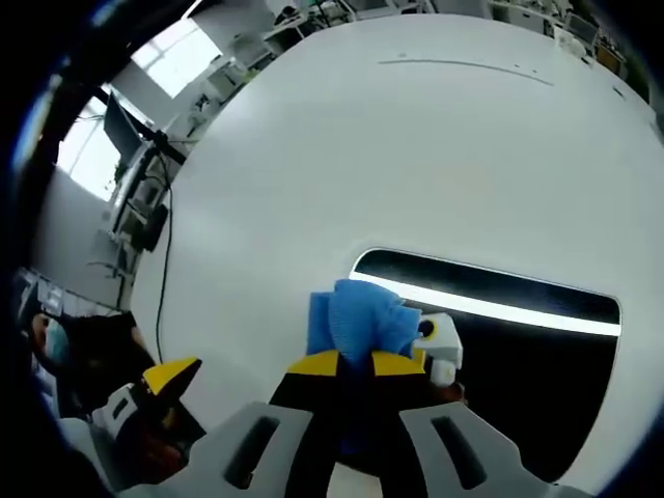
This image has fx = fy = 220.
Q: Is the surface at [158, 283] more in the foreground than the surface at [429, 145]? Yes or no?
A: no
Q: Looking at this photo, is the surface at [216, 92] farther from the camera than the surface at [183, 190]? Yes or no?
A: yes
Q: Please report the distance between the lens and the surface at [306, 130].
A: 0.235 m
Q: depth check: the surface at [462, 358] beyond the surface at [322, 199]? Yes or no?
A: no
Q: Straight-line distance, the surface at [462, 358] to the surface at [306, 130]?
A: 0.276 m
